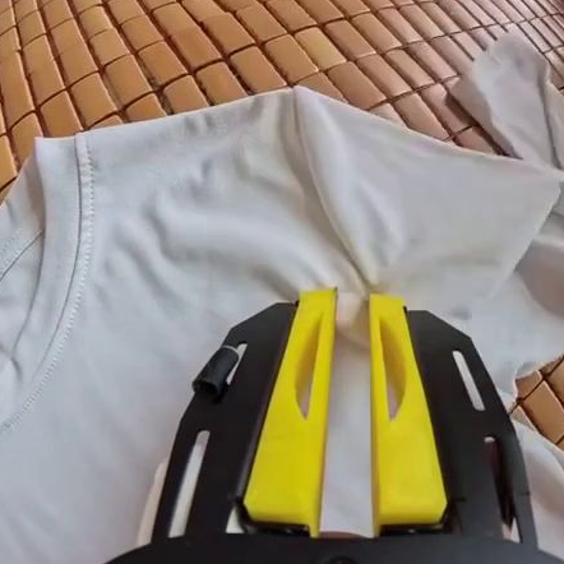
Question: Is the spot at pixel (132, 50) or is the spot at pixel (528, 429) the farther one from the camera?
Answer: the spot at pixel (132, 50)

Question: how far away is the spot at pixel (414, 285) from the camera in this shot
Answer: 19.3 centimeters

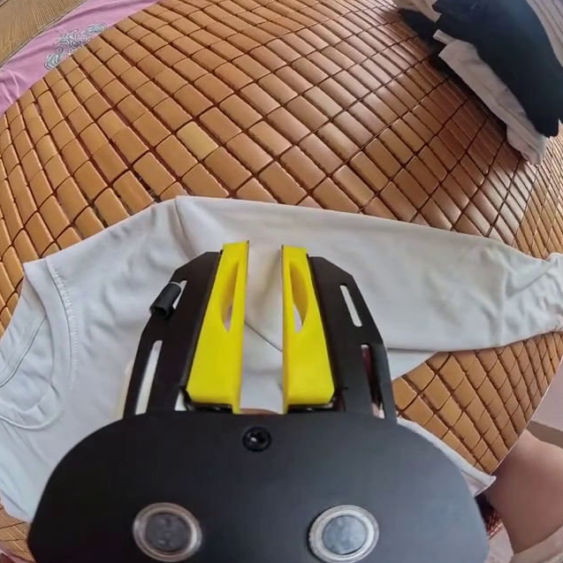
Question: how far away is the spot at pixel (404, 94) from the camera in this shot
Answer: 22.9 centimeters

